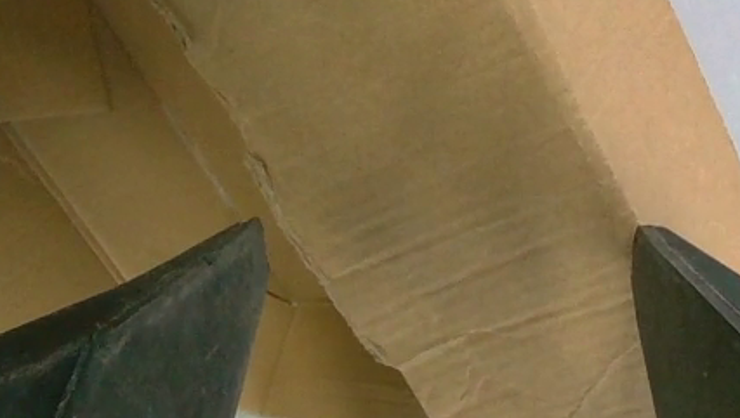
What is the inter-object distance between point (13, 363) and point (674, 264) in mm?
88

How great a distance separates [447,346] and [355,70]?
6.1 centimetres

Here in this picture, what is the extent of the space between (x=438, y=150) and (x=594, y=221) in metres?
0.034

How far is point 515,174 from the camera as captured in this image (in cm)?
14.7

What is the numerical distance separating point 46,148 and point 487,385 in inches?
10.00

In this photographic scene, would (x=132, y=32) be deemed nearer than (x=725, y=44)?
Yes

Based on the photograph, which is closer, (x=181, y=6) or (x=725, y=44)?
(x=181, y=6)

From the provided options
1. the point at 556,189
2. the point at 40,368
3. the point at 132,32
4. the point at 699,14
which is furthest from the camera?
the point at 699,14

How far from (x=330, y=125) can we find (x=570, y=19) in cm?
5.3

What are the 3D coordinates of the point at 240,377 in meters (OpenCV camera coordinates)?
(-0.022, 0.029, 0.141)

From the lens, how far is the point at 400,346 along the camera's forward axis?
0.163 metres

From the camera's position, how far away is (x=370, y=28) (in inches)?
5.58

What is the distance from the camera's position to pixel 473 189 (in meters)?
0.150

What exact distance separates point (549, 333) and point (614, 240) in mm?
24

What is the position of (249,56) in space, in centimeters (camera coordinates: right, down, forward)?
(-2.3, -3.0, 14.7)

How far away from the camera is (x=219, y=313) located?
0.128 metres

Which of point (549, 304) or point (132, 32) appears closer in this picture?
point (549, 304)

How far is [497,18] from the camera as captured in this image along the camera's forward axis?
13.7cm

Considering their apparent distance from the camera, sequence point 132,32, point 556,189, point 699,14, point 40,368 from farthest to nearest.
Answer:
point 699,14
point 132,32
point 556,189
point 40,368

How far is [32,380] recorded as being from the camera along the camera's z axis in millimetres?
79

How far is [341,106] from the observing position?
0.148 meters

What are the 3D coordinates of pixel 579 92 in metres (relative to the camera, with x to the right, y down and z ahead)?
(0.041, -0.023, 0.143)

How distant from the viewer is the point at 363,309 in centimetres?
16.2
